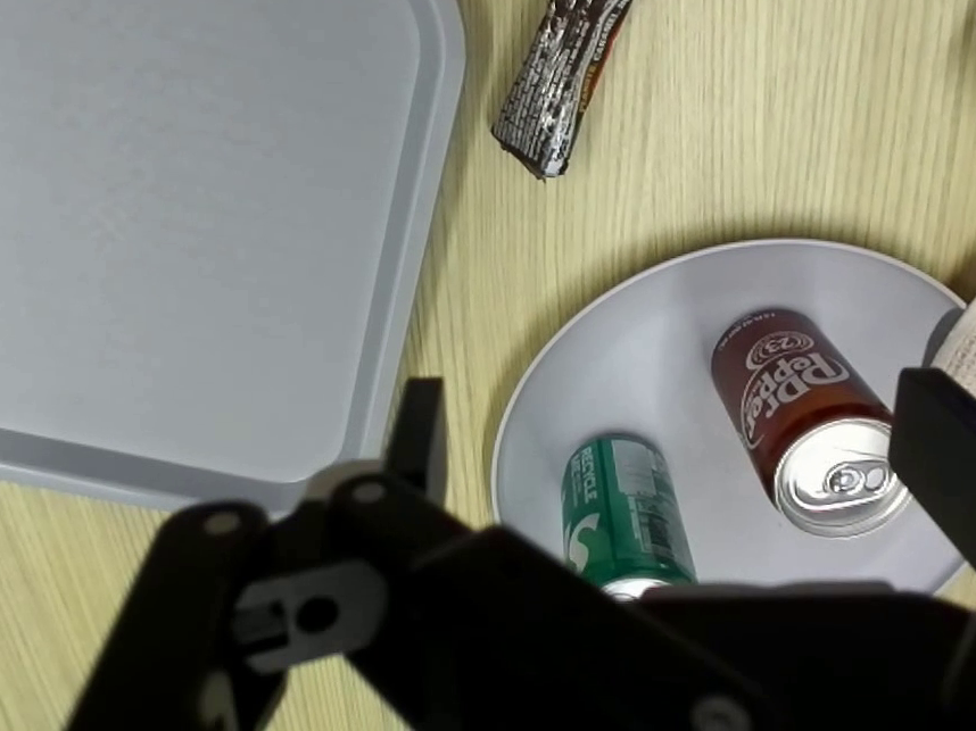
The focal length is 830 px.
> Is the red can at (795, 413) small enough across to fit a 90 millimetres opening? Reply YES or NO.
YES
> longest dimension the red can at (795, 413)
Tell me briefly.
Taking its longest dimension, the red can at (795, 413) measures about 109 millimetres.
> What distance separates the green can at (621, 505) from the camera? Tell me briefly.
The camera sees the green can at (621, 505) at a depth of 371 millimetres.
